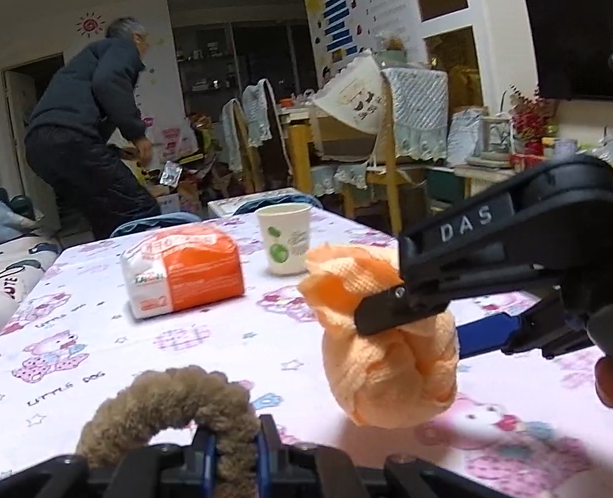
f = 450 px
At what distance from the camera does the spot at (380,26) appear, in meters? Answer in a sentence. The distance between the lens and the spot at (380,26) is 2.272 m.
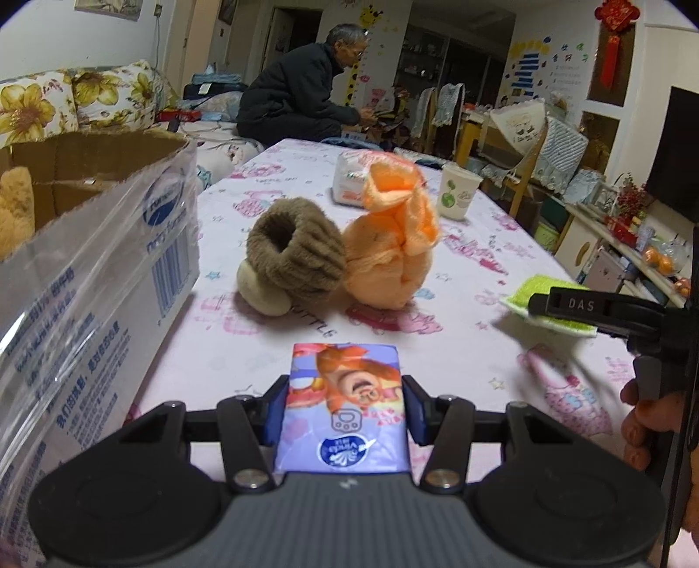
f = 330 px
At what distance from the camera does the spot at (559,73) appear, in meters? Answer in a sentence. The distance between the lens and the spot at (559,73) is 1.495 m.
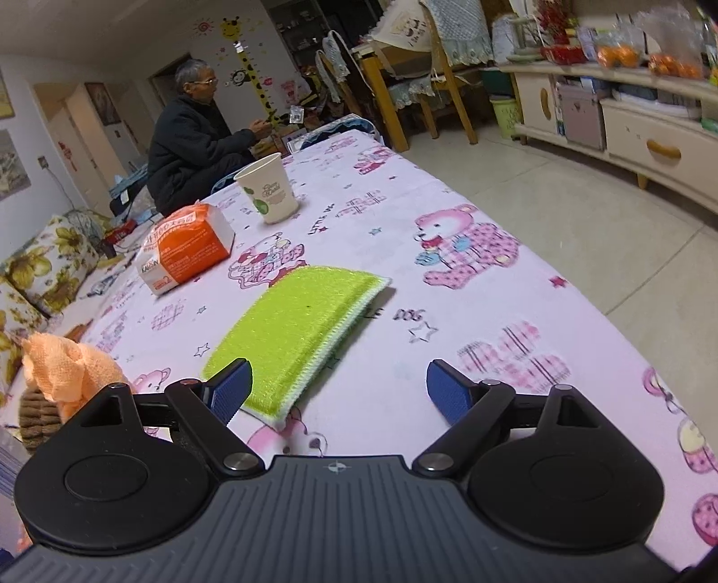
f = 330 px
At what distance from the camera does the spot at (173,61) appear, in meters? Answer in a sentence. The distance between the lens and the spot at (173,61) is 2.711 m.
